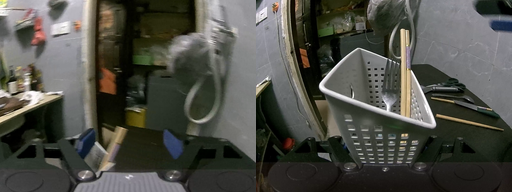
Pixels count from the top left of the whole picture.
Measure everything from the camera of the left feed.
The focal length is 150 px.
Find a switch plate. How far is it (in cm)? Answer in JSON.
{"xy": [61, 28], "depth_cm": 93.6}
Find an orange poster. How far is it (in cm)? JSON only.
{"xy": [107, 80], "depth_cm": 182.9}
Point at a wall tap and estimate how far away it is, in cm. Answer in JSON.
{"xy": [221, 30], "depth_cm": 51.5}
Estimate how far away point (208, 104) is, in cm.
75.7
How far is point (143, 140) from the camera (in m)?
0.57
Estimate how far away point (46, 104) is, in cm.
102.4
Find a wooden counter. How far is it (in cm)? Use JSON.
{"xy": [16, 113], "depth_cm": 71.1}
